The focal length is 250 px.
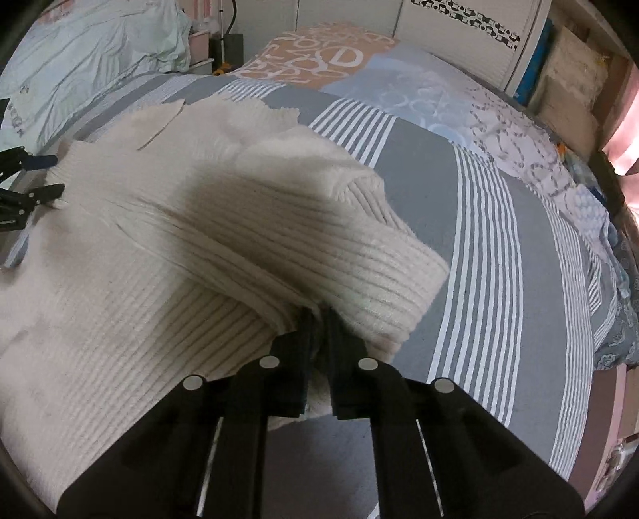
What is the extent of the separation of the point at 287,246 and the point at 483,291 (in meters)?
0.16

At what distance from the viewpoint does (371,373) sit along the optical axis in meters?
0.07

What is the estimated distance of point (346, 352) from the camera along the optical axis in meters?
0.09

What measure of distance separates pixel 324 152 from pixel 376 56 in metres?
1.08

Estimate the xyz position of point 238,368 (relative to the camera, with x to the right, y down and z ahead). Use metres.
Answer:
(-0.043, 0.059, 0.115)

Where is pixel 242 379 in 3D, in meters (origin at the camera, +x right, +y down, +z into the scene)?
(-0.024, 0.038, 0.067)

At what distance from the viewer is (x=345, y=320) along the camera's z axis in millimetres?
112

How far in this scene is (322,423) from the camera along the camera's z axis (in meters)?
0.11

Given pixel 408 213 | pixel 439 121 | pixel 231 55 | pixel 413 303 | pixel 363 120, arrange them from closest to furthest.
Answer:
pixel 413 303 < pixel 408 213 < pixel 363 120 < pixel 439 121 < pixel 231 55

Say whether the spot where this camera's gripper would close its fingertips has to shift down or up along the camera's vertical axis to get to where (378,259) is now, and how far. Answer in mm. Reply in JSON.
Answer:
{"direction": "up", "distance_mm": 35}

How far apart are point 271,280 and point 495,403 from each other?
177 mm

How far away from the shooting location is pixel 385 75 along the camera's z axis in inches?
29.48

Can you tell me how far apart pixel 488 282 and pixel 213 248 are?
0.678 feet

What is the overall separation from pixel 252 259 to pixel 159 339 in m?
0.07

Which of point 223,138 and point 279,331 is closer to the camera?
point 279,331

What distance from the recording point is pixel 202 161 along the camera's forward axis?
0.18 m

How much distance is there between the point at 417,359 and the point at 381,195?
119 mm

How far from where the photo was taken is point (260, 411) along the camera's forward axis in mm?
55

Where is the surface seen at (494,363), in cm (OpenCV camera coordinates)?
(12.8, 7.9, 13.5)

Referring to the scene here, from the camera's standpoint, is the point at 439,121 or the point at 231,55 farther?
the point at 231,55

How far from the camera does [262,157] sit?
0.584 ft

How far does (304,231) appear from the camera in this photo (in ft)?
0.42

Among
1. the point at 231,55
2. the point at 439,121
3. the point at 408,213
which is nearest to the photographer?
the point at 408,213

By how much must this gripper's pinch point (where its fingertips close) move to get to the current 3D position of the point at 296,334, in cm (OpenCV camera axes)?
(-1.1, -0.4, -3.3)

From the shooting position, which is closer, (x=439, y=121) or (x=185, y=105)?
(x=185, y=105)

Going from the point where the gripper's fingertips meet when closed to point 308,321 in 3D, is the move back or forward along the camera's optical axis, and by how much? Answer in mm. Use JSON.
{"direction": "back", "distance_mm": 22}

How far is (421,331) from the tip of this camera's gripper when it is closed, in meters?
0.07
